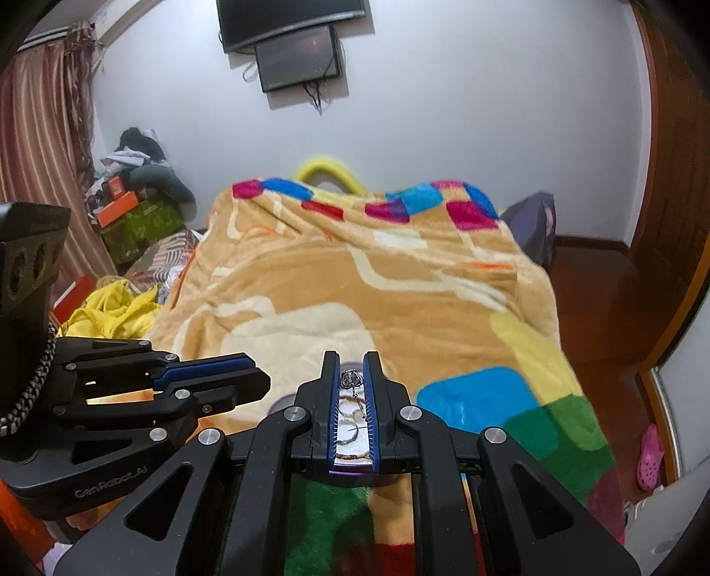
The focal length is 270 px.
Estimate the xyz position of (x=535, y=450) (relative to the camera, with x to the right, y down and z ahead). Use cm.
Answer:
(14.6, 12.1, 14.6)

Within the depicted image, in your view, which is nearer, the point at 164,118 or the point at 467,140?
the point at 467,140

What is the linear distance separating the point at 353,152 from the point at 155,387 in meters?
1.367

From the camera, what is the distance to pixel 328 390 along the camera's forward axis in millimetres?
92

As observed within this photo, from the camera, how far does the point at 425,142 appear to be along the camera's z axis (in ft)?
3.761

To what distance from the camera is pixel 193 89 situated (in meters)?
1.057

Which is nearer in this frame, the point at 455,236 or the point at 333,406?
the point at 333,406

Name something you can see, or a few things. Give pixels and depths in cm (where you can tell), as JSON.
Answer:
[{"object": "small silver pendant", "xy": [351, 379]}, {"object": "tin", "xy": [350, 474], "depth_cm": 14.5}]

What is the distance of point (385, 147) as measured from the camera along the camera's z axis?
47.28 inches

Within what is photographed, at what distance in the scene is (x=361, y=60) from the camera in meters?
0.925

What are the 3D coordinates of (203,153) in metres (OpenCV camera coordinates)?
(-0.852, -0.838, 1.325)

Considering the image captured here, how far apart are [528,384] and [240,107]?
1.601 meters

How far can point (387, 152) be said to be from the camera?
1.217 metres

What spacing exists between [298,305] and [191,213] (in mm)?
1724

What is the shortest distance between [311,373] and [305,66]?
4.276ft

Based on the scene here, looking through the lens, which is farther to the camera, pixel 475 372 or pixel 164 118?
pixel 164 118

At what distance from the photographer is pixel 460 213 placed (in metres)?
0.585

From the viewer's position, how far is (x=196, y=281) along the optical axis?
0.541m
